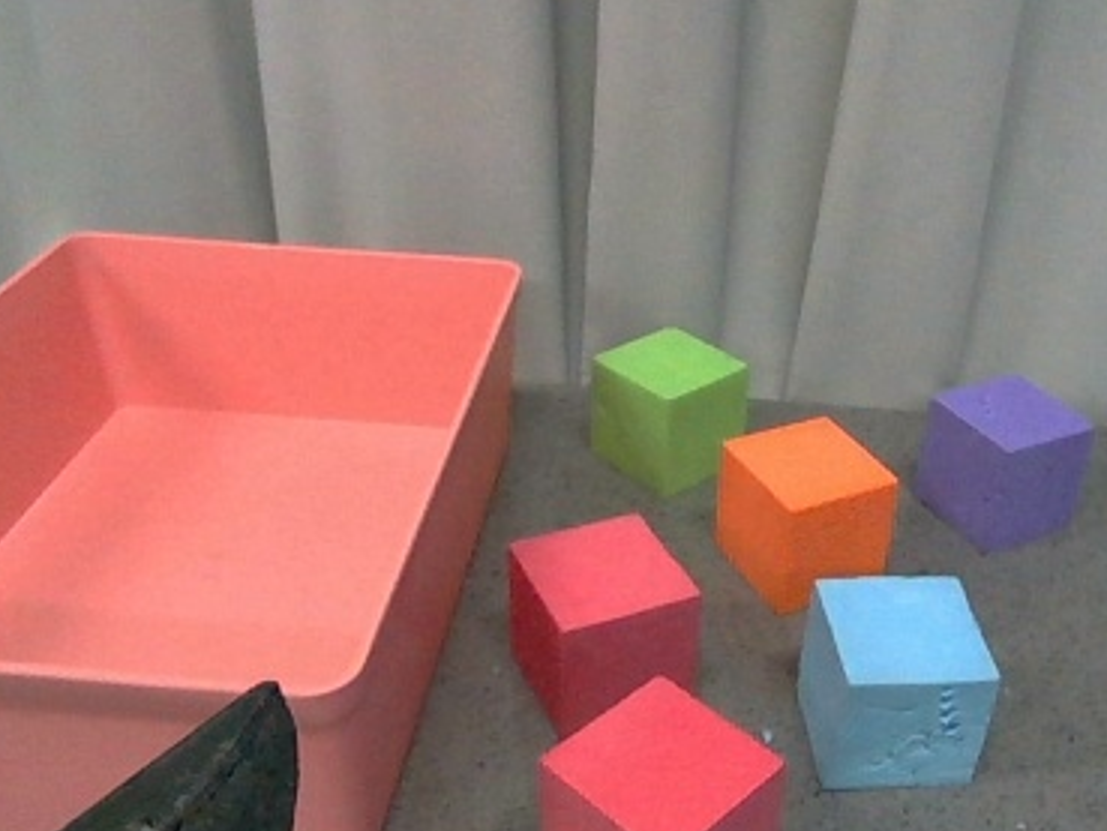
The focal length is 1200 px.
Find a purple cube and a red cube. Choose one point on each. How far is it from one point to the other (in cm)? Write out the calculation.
Purple cube: pixel (1009, 451), depth ≈ 56.8 cm
Red cube: pixel (661, 802), depth ≈ 37.8 cm
Difference in the image plane ≈ 20.2 cm
Depth difference = 56.8 - 37.8 = 19.0 cm
Straight-line distance = √(difference in the image plane² + depth difference²) = √(20.2² + 19.0²) = 27.7 cm
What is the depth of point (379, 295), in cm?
63.0
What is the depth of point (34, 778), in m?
0.38
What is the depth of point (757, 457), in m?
0.55
